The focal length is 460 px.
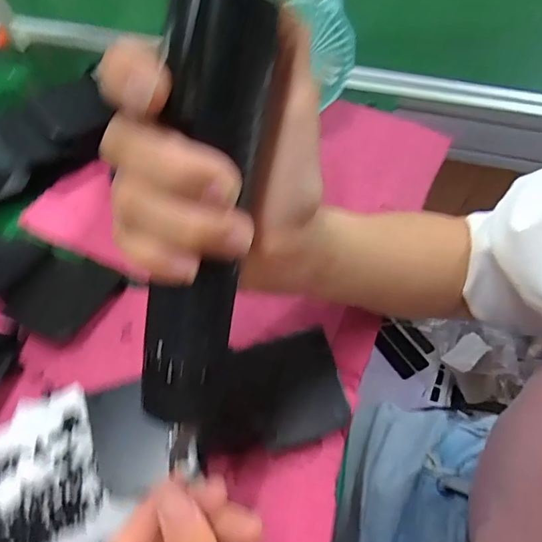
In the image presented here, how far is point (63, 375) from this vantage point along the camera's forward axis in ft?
1.03

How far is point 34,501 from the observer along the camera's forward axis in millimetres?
270

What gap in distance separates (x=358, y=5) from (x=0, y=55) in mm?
676

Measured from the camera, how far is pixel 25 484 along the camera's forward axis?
276 millimetres

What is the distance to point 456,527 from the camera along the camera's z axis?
402 millimetres

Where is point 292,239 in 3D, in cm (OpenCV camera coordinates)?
(0.7, -1.4, 19.8)

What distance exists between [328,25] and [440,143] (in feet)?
0.58

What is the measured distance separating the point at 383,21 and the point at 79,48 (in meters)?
0.64

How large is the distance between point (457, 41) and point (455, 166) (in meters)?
0.54

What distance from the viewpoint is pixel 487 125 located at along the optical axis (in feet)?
1.81

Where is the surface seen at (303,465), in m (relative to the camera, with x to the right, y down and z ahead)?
(0.018, 0.121, 0.295)

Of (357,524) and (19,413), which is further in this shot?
(357,524)

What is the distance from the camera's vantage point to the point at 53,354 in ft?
1.05

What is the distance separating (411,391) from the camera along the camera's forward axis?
102.0 centimetres

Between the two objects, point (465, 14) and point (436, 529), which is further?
point (465, 14)

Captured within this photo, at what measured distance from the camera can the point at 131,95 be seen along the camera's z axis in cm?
14.0

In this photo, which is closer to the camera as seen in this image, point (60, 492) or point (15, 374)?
point (60, 492)

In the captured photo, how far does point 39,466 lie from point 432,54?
1.09 meters

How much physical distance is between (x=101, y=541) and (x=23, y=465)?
7.0cm

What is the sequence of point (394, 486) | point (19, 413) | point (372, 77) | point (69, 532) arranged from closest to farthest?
point (69, 532)
point (19, 413)
point (394, 486)
point (372, 77)

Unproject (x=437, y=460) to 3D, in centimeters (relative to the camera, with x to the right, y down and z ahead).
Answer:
(14.9, 17.4, 45.0)

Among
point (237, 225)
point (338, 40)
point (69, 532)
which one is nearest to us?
point (237, 225)

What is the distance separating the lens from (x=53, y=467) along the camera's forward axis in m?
0.28
